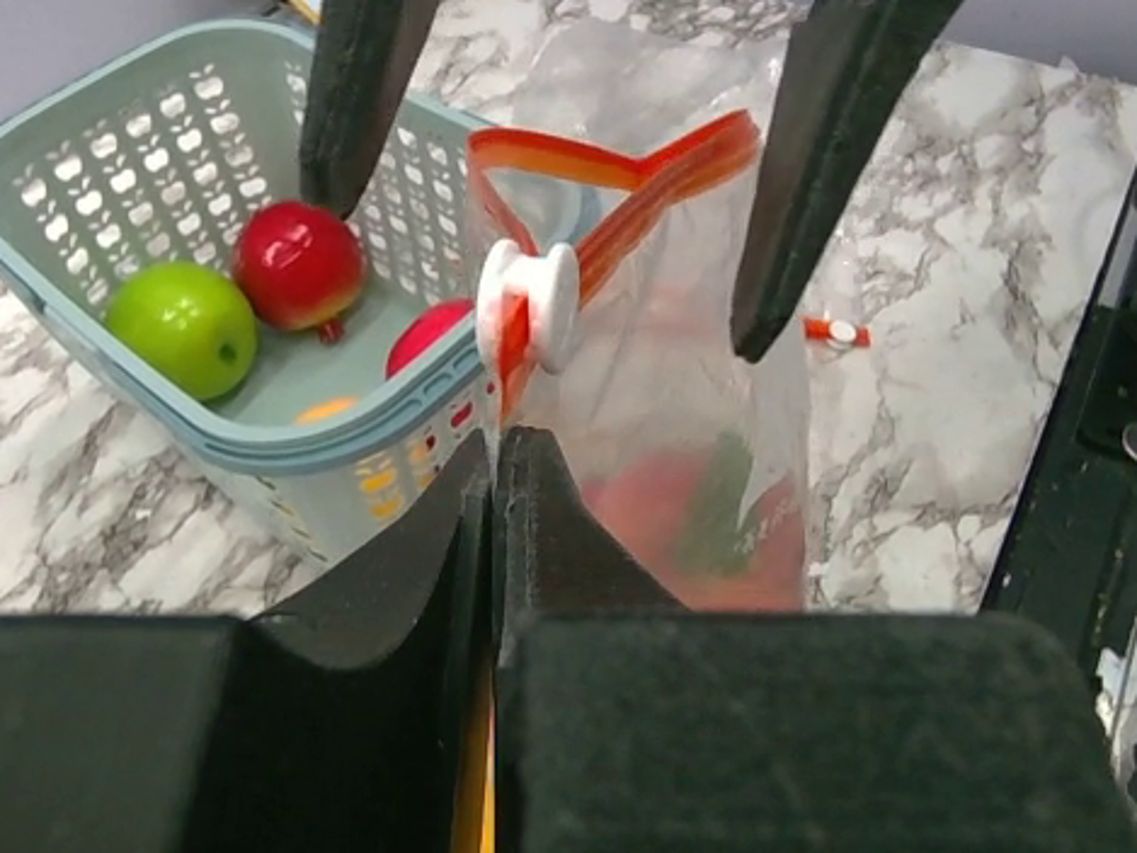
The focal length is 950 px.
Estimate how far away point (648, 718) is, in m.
0.03
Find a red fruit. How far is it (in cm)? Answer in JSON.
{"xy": [296, 253], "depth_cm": 54.0}
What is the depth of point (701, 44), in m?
0.77
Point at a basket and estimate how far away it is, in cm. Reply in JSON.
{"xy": [146, 163], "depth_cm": 50.6}
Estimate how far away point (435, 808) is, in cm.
6.1
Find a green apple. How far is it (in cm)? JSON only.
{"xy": [180, 313], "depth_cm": 50.8}
